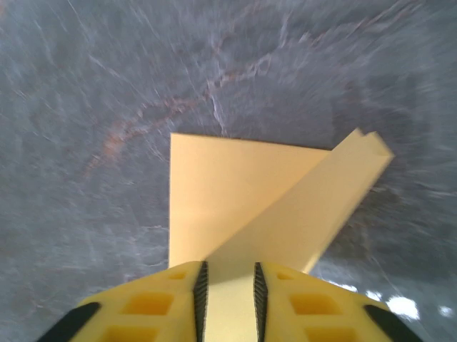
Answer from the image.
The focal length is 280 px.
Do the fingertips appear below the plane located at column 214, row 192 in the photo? Yes.
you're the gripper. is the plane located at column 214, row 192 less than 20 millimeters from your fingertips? No.
